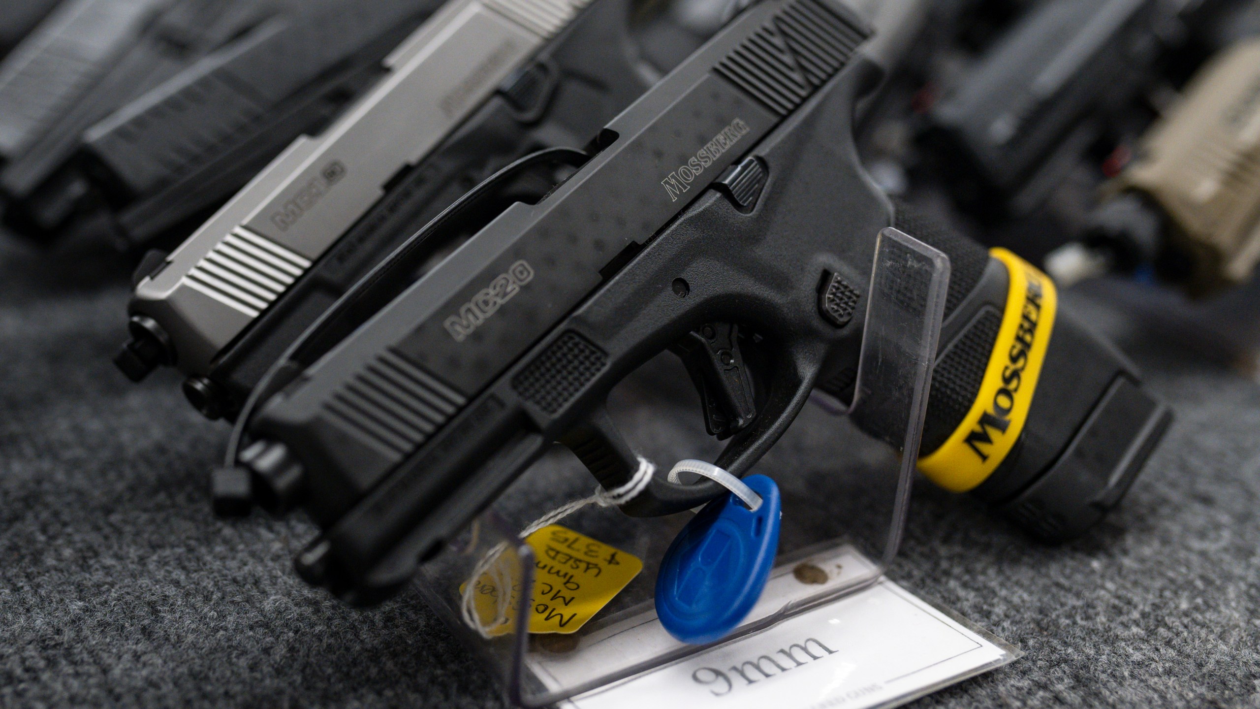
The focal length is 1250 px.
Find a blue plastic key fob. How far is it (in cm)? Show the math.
Location: (718, 565)
Edges: (674, 636), (771, 479)
Span in pixels = sqrt((771 - 674)^2 + (636 - 479)^2) = 185 px
Physical span ≈ 3.5 cm
Distance = focal length * physical span / span in pixels = 1250 * 3.5 / 185 = 23.6 cm
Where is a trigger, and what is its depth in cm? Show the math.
Location: (720, 377)
Edges: (705, 326), (736, 433)
Span in pixels = sqrt((736 - 705)^2 + (433 - 326)^2) = 111 px
Physical span ≈ 2.3 cm
Distance = focal length * physical span / span in pixels = 1250 * 2.3 / 111 = 25.9 cm
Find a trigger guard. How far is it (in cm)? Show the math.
Location: (740, 447)
Edges: (631, 515), (820, 358)
Span in pixels = sqrt((820 - 631)^2 + (515 - 358)^2) = 246 px
Physical span ≈ 4.9 cm
Distance = focal length * physical span / span in pixels = 1250 * 4.9 / 246 = 24.9 cm
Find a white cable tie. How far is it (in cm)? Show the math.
Location: (718, 479)
Edges: (676, 463), (760, 499)
Span in pixels = sqrt((760 - 676)^2 + (499 - 463)^2) = 91 px
Physical span ≈ 1.8 cm
Distance = focal length * physical span / span in pixels = 1250 * 1.8 / 91 = 24.7 cm
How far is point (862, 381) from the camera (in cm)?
27.5
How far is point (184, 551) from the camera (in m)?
0.281
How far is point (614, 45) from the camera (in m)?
0.325
